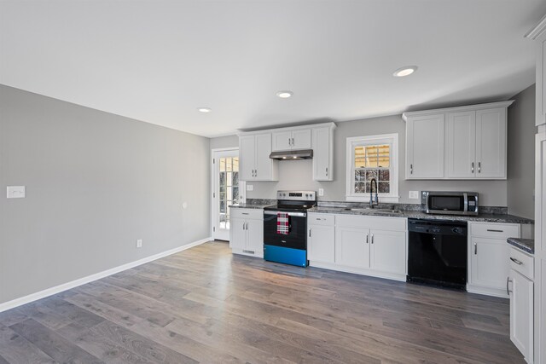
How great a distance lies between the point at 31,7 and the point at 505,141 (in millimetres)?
4683

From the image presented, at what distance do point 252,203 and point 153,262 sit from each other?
2.09 meters

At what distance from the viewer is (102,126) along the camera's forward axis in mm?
3426

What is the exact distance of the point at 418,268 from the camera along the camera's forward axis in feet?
10.1

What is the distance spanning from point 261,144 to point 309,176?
42.7 inches

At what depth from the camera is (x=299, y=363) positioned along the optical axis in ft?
5.81

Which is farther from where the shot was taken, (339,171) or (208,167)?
(208,167)

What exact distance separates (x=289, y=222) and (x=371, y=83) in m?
2.35

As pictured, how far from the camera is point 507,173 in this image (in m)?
3.08

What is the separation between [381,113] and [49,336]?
15.6 ft

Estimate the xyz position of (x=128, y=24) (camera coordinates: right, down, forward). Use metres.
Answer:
(-0.99, -1.08, 1.60)

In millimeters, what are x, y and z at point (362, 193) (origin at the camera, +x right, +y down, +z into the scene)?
(1527, 190, 3990)

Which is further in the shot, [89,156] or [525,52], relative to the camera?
[89,156]

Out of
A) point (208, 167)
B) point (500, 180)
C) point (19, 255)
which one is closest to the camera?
point (19, 255)

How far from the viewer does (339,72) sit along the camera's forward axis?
7.59 ft

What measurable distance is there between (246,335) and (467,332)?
201 centimetres

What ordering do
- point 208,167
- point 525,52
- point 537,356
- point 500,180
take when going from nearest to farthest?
point 537,356 < point 525,52 < point 500,180 < point 208,167

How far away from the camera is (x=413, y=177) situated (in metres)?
3.38

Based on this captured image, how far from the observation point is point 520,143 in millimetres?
2822

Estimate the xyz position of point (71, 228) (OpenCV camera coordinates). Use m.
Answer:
(-2.65, 0.61, 3.06)

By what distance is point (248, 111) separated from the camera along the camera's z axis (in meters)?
3.51

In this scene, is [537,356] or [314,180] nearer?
[537,356]

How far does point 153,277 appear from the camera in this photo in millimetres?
3391
